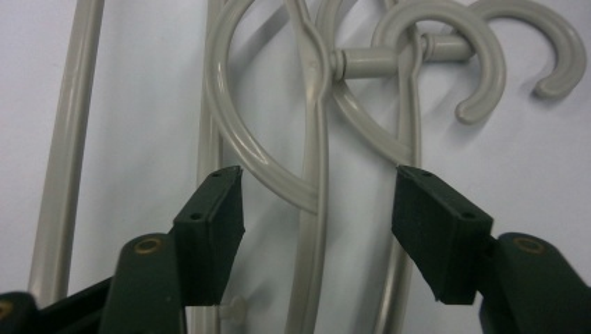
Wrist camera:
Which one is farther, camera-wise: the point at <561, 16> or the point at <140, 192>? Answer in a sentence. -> The point at <561, 16> is more distant.
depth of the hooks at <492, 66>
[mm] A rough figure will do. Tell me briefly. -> Roughly 147 mm.
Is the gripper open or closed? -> It's open.
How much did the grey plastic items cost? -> Can't tell from the photo.
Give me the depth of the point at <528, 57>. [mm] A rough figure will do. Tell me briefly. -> Roughly 155 mm from the viewpoint.
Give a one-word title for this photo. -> Hangers
